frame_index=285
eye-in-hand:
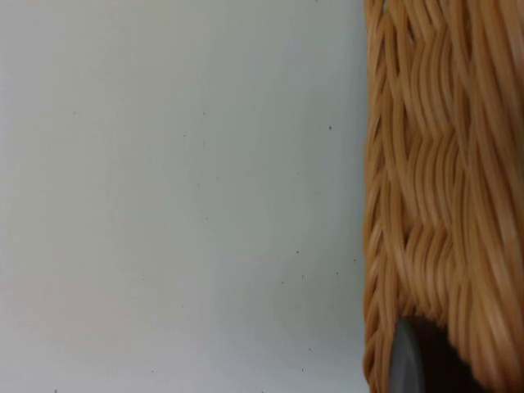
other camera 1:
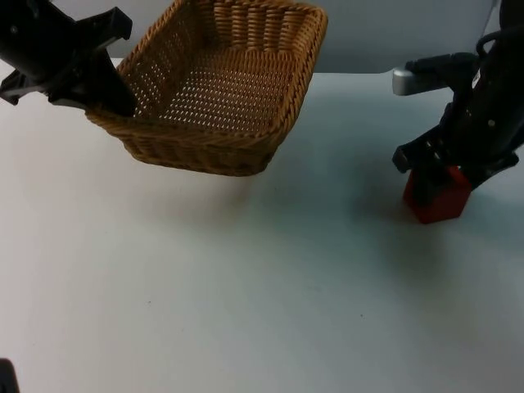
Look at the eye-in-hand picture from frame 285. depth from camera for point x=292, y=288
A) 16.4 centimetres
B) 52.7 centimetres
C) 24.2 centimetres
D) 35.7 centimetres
C
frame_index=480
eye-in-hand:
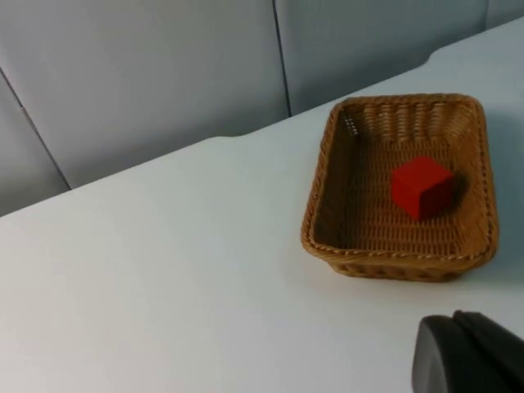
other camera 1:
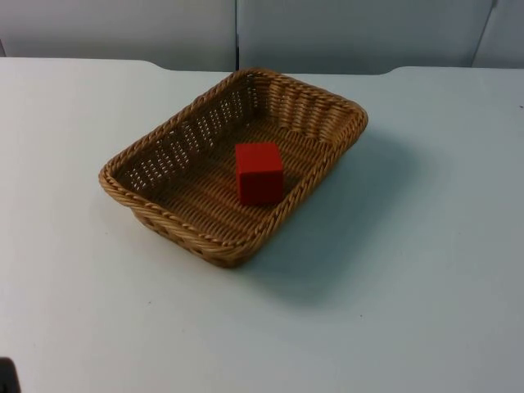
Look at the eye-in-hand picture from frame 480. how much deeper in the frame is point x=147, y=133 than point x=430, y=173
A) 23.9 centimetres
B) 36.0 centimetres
A
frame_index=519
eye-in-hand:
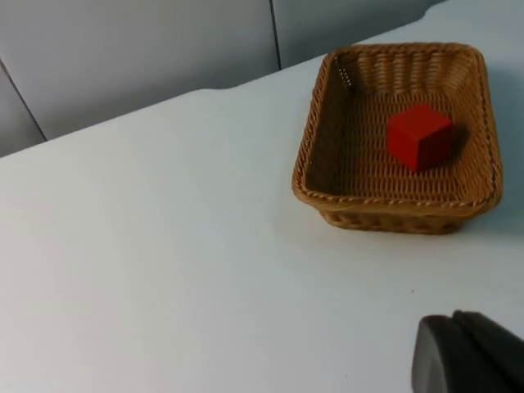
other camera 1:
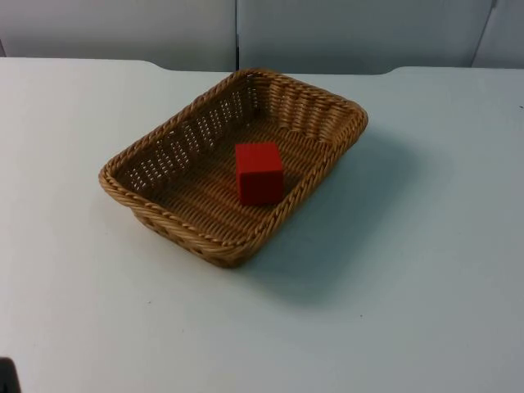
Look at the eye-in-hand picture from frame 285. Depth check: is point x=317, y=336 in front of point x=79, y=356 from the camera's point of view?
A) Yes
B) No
B
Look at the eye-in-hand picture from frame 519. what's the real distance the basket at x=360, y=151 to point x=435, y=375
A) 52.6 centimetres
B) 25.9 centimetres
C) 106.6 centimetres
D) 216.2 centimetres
A
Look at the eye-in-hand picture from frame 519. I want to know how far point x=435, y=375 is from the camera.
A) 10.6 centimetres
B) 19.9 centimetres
A
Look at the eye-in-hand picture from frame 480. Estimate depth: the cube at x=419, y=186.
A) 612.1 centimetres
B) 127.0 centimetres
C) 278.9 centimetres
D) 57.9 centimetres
D
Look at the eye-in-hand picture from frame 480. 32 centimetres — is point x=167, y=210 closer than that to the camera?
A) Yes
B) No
B
